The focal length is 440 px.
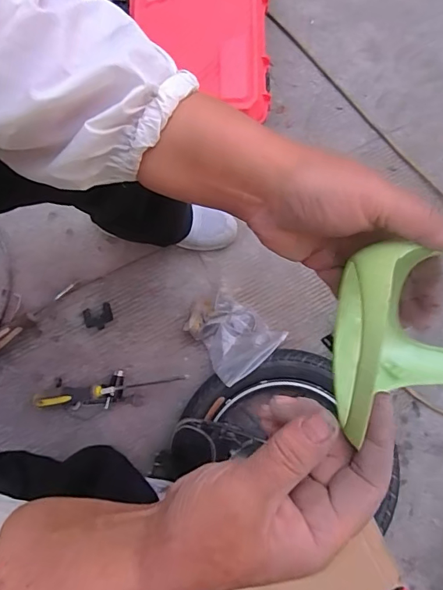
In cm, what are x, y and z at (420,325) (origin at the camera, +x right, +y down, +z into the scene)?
(13.8, 2.0, 29.8)

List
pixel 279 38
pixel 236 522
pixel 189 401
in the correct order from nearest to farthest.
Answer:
1. pixel 236 522
2. pixel 189 401
3. pixel 279 38

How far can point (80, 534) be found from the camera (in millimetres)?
250

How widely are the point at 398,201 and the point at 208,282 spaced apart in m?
0.59

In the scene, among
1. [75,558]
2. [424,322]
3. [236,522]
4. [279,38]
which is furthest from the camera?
[279,38]

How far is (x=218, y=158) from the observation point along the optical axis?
0.834 ft

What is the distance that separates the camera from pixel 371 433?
23.2 cm

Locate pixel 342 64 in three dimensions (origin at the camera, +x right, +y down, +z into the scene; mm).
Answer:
(246, -469, 845)

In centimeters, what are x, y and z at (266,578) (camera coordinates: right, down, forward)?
(2.2, 13.3, 21.9)

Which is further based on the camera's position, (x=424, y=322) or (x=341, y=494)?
(x=424, y=322)

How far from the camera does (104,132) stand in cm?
25.4

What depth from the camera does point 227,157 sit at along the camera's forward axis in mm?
251

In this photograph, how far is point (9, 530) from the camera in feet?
0.85

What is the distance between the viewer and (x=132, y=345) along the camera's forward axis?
2.645ft

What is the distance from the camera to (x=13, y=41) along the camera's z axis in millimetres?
240

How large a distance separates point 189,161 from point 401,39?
2.794ft

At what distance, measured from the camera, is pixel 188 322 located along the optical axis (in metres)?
0.77

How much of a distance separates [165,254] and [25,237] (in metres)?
0.25

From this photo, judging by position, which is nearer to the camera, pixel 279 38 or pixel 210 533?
pixel 210 533

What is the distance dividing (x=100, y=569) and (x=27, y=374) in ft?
2.05

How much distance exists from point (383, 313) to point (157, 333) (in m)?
0.61

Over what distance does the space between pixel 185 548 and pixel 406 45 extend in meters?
0.99

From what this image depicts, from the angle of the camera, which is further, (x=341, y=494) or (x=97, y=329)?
(x=97, y=329)
